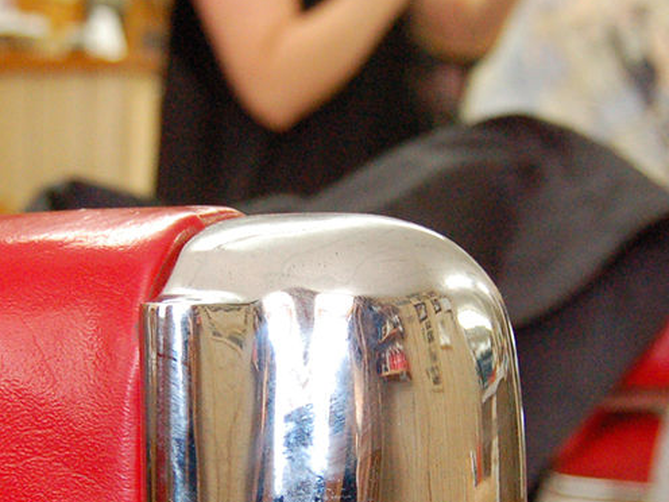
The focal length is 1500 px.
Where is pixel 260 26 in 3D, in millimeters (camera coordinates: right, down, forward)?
(-77, -234, 1558)

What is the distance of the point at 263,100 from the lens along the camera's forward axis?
157 cm

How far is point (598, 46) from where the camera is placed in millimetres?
2613

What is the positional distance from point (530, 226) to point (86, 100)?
227 centimetres

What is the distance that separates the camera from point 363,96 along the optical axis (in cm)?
168

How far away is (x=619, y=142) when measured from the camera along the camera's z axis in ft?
8.38

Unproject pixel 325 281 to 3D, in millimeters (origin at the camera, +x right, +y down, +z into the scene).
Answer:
(-2, 7, 333)

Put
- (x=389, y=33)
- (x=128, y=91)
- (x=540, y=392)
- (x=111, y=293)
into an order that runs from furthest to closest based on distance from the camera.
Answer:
(x=128, y=91), (x=389, y=33), (x=540, y=392), (x=111, y=293)

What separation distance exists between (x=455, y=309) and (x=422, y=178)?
675 millimetres

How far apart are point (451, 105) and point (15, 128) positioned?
1.59 metres

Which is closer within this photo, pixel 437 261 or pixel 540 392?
pixel 437 261

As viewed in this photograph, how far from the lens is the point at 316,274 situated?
0.33 meters

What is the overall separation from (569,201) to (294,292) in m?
0.76

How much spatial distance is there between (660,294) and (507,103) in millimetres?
1677

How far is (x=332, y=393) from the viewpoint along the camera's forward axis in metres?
0.33

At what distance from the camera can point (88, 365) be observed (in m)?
0.33

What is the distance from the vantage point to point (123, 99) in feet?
10.5

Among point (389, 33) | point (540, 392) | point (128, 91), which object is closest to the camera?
point (540, 392)

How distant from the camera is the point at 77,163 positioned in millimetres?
3240

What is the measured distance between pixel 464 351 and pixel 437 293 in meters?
0.01

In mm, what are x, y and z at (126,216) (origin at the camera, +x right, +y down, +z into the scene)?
(-50, -8, 359)

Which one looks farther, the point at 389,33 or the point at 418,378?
the point at 389,33

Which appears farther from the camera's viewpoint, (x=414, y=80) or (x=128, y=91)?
(x=128, y=91)
